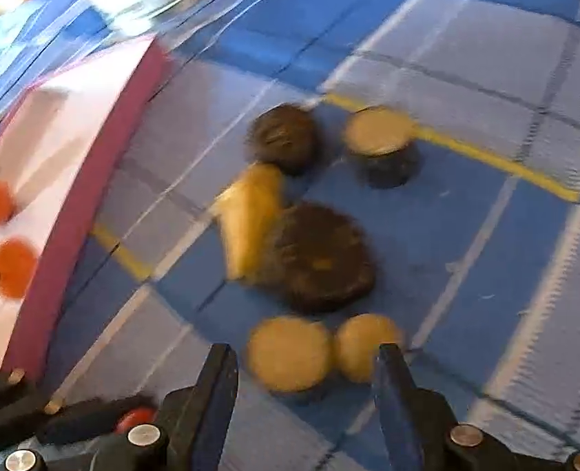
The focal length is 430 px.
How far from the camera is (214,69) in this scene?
309 millimetres

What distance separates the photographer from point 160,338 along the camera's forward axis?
0.202 metres

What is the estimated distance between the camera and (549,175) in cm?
18.3

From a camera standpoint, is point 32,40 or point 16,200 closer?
point 16,200

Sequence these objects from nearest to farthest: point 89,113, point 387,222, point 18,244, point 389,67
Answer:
1. point 387,222
2. point 18,244
3. point 389,67
4. point 89,113

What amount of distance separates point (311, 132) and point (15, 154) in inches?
12.67

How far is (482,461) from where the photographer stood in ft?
0.221

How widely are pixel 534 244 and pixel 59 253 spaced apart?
0.844 feet

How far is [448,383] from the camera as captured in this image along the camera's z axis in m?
0.153

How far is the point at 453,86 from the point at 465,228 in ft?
0.327

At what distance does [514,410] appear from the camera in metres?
0.138

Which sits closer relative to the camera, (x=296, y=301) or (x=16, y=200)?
(x=296, y=301)

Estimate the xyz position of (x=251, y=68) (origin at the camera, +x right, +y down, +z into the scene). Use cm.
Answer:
(-2.9, -12.4, 29.6)

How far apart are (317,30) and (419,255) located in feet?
0.675

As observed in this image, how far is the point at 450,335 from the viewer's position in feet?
0.537

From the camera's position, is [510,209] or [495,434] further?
[510,209]

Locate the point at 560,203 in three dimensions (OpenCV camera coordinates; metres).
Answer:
(0.131, -0.016, 0.174)

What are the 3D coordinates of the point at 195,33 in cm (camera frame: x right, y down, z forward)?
(-8.8, -18.7, 35.3)

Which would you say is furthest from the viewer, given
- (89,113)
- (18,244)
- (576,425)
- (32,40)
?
(32,40)

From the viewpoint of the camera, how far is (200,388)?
9.4cm

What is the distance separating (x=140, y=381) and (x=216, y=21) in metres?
0.318

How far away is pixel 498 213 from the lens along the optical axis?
0.602 feet

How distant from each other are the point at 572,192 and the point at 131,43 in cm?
35.3
